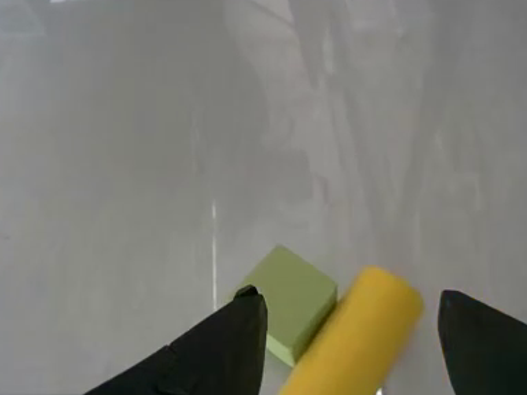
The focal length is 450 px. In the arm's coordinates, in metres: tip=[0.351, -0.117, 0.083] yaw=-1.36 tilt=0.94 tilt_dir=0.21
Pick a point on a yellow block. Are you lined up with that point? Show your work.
Yellow block: at (342, 369)
Spot straight below the gripper: (342, 369)
Offset right in the image ~ 0.000 m
Offset up in the image ~ 0.000 m
Image right, in the arm's axes = (cos(yaw), sin(yaw)) = (cos(-1.36), sin(-1.36)) = (0.209, -0.978)
Image up, in the arm's axes = (-sin(yaw), cos(yaw)) = (0.978, 0.209)
Move = offset right * image right + offset up * image up = 0.000 * (0.209, -0.978) + 0.000 * (0.978, 0.209) = (0.000, 0.000) m
Target = tip + move = (0.351, -0.117) + (0.000, 0.000) = (0.351, -0.117) m
Length of the move = sqrt(0.000**2 + 0.000**2) = 0.000 m
Lined up (within 0.02 m)? 0.000 < 0.02, so yes
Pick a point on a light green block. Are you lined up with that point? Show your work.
Light green block: at (297, 287)
Spot straight below the gripper: (342, 369)
Offset right in the image ~ -0.015 m
Offset up in the image ~ 0.029 m
Image right, in the arm's axes = (cos(yaw), sin(yaw)) = (cos(-1.36), sin(-1.36)) = (0.209, -0.978)
Image up, in the arm's axes = (-sin(yaw), cos(yaw)) = (0.978, 0.209)
Move = offset right * image right + offset up * image up = -0.015 * (0.209, -0.978) + 0.029 * (0.978, 0.209) = (0.025, 0.021) m
Target = tip + move = (0.351, -0.117) + (0.025, 0.021) = (0.376, -0.096) m
Length of the move = sqrt(0.025**2 + 0.021**2) = 0.033 m
Lined up (within 0.02 m)? 0.033 >= 0.02, so no
